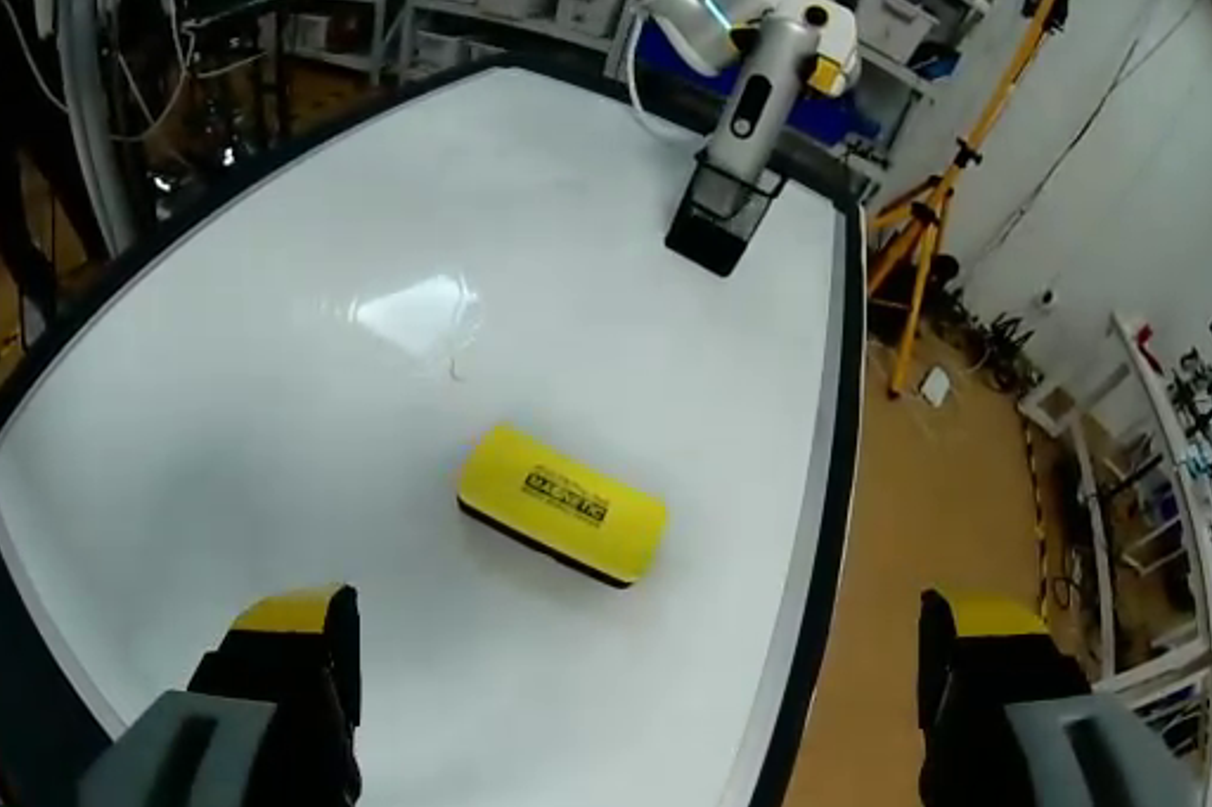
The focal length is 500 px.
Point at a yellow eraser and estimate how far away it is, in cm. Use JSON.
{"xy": [540, 498], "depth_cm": 25.2}
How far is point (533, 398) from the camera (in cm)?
31.9
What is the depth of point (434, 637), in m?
0.212
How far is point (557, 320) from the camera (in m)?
0.366
